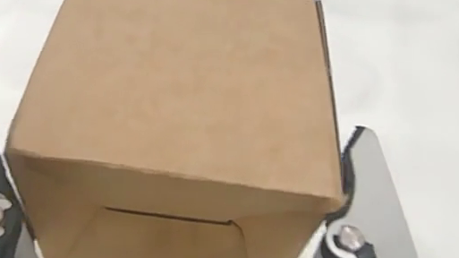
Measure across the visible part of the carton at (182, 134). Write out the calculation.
Real size ≈ 7.6 cm
Opposite edges: (16, 111), (340, 157)
Size in the image = sqrt((340 - 16)^2 + (157 - 111)^2) = 327 px
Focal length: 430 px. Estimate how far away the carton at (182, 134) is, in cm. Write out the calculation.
Depth = focal length * real size / size in the image = 430 * 7.6 / 327 = 10.0 cm
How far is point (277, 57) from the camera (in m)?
0.117
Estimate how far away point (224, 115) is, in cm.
10.3
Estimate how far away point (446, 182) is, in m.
0.209
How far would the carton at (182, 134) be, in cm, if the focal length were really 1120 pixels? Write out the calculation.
Depth = focal length * real size / size in the image = 1120 * 7.6 / 327 = 26.0 cm
